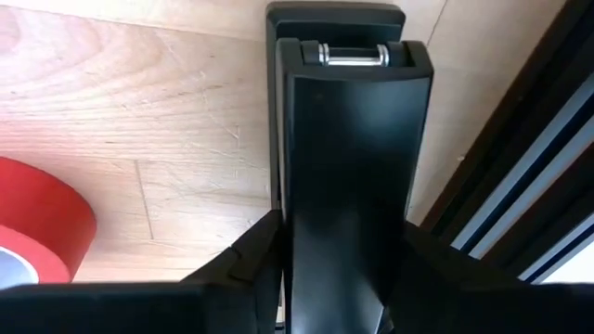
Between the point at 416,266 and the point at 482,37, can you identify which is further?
the point at 482,37

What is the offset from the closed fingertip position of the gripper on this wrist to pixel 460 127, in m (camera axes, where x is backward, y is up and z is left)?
(-0.005, 0.035, -0.052)

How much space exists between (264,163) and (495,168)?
0.088 meters

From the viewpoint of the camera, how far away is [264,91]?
0.318ft

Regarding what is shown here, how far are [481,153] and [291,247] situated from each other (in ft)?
0.295

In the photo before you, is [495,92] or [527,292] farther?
[495,92]

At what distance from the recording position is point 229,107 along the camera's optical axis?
0.328 ft

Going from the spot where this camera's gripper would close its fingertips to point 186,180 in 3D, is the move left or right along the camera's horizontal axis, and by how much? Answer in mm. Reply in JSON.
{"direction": "left", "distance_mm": 55}

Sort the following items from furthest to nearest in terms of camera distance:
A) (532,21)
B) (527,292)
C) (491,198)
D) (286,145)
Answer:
(491,198), (532,21), (286,145), (527,292)

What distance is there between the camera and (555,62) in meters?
0.093

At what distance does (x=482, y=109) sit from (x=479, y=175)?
0.029 metres

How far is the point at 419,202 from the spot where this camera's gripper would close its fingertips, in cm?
5.8

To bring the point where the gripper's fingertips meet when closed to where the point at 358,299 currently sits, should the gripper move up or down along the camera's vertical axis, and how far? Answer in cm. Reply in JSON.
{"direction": "down", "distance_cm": 1.9}

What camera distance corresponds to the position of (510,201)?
0.120 metres

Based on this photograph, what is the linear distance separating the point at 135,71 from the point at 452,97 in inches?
4.10

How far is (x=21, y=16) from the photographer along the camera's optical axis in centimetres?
7.7

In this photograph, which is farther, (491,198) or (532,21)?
(491,198)

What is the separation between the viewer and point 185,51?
86mm

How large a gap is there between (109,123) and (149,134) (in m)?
0.013

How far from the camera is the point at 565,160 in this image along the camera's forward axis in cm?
10.5

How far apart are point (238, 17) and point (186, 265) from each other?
13.0 centimetres

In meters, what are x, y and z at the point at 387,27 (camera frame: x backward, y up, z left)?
(-0.074, 0.035, -0.022)

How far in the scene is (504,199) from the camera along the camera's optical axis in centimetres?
12.0

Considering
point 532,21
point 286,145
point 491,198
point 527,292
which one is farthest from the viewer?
point 491,198

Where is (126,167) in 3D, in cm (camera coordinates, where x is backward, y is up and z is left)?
(-11.3, 0.1, 6.5)

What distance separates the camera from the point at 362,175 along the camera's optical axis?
0.225ft

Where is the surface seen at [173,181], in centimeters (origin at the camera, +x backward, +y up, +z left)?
(-12.0, -0.5, 5.0)
